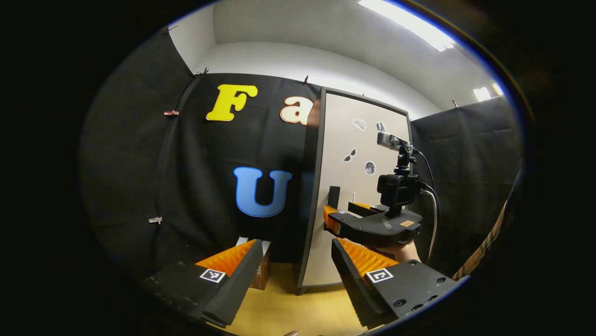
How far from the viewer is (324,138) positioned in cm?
43.6

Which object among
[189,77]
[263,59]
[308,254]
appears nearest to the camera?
[308,254]

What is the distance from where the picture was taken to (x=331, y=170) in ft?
1.411

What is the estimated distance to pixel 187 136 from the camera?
2.308 feet

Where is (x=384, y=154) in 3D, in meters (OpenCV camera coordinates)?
(0.305, -0.064, 0.450)

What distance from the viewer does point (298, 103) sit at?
0.906m

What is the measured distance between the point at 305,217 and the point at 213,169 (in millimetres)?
603

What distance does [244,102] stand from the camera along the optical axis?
32.10 inches

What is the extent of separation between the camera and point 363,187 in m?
0.437

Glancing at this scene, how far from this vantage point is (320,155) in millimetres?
431

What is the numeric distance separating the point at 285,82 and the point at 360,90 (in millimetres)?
774

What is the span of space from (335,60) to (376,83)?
22.70 inches

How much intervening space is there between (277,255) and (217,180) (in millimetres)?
630

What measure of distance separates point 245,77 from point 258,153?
0.668 metres

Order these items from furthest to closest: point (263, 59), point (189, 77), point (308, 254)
point (263, 59) > point (189, 77) > point (308, 254)

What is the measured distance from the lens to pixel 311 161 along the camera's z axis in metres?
0.498

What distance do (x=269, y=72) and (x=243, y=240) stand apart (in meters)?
1.290

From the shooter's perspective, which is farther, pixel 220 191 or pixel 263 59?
pixel 263 59

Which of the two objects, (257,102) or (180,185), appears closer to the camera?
(180,185)

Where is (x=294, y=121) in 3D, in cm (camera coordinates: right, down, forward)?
(-0.8, -34.9, 88.1)

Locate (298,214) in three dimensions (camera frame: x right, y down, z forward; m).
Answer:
(0.009, 0.226, 0.642)

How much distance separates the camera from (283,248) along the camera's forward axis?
0.800 m

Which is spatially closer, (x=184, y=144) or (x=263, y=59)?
(x=184, y=144)
